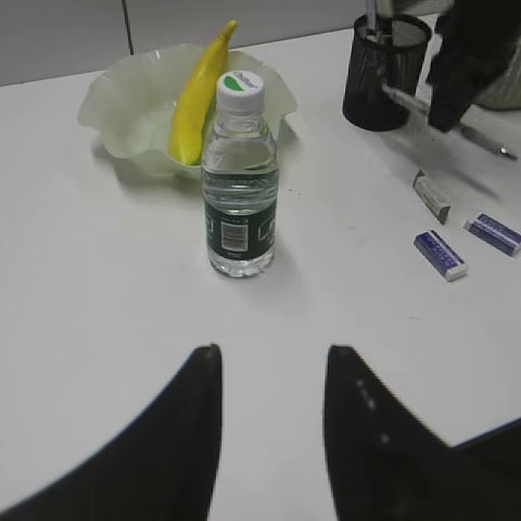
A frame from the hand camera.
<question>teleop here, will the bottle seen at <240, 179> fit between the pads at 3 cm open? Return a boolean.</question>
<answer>false</answer>
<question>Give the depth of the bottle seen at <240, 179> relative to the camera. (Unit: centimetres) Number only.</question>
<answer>37.9</answer>
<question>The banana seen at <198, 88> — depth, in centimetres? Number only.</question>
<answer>56.7</answer>
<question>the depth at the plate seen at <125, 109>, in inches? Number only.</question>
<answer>22.9</answer>
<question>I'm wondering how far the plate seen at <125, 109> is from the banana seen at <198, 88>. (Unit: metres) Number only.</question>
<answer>0.084</answer>
